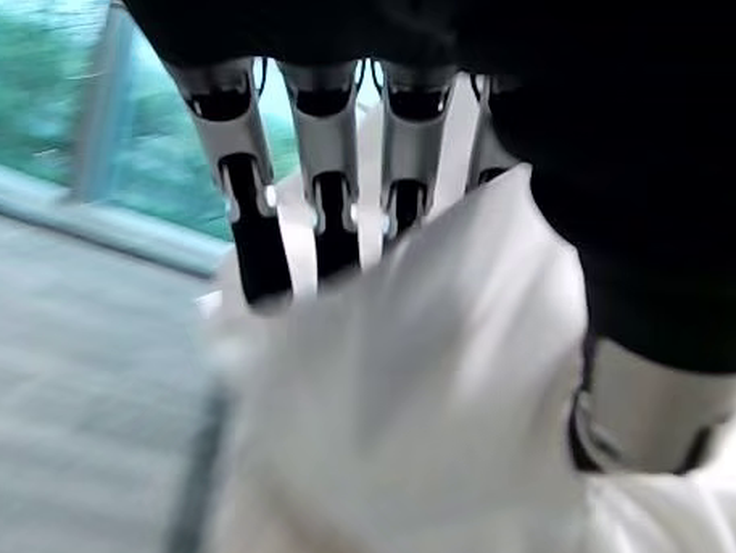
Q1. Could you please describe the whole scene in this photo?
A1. A robotic hand with grey and black jointed fingers is holding a piece of white, fabric-like material. Behind it, on the left, there is a blurry grey surface and a window or glass panel with greenery beyond it.

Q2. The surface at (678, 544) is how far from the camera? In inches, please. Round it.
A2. around 4 in

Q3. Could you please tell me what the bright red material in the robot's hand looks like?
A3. It's actually white, and looks soft and creased.

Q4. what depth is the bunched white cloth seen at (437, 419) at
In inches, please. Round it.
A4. around 4 in

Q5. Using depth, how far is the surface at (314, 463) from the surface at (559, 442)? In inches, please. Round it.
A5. around 2 in

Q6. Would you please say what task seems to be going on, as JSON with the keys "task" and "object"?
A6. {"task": "holding or handling soft material", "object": "white cloth-like item"}

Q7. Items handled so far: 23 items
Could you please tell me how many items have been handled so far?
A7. 23 items

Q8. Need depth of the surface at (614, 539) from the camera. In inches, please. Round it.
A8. around 4 in

